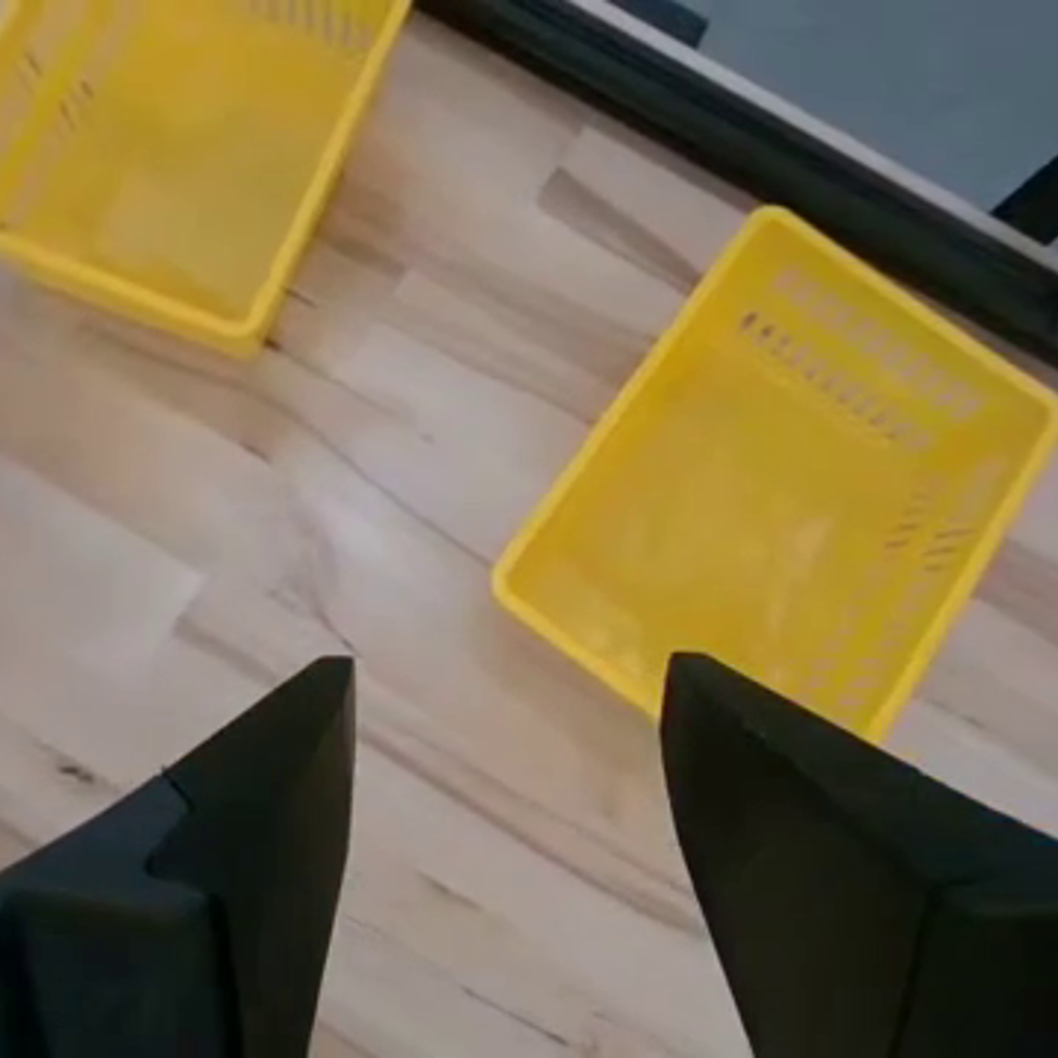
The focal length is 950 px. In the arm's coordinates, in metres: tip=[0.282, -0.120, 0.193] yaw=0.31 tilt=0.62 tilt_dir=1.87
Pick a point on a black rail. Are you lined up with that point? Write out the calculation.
Black rail: pixel (853, 218)
Spot straight below the gripper: (444, 757)
Error right in the image ≈ 0.153 m
Error up in the image ≈ 0.195 m
Image right, in the arm's axes = (cos(yaw), sin(yaw)) = (cos(0.31), sin(0.31)) = (0.952, 0.305)
Image up, in the arm's axes = (-sin(yaw), cos(yaw)) = (-0.305, 0.952)
Move = error right * image right + error up * image up = 0.153 * (0.952, 0.305) + 0.195 * (-0.305, 0.952) = (0.086, 0.232) m
Target = tip + move = (0.282, -0.120) + (0.086, 0.232) = (0.368, 0.112) m
Distance to move = sqrt(0.086^2 + 0.232^2) = 0.247 m
Lined up (within 0.02 m)? 0.247 >= 0.02, so no
